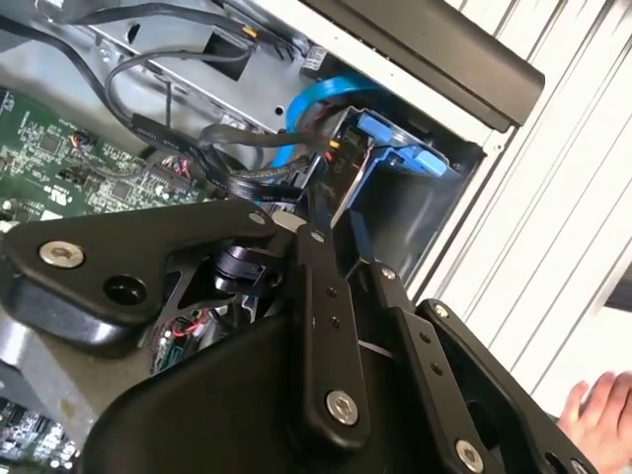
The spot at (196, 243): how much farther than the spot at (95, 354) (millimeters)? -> 25 mm
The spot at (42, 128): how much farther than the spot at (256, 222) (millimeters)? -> 176 mm
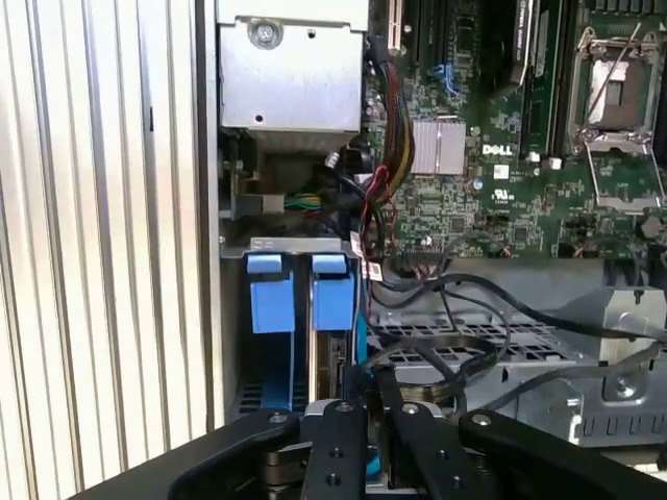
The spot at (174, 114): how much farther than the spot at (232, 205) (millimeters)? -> 118 mm
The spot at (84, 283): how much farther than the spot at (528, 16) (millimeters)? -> 73 mm
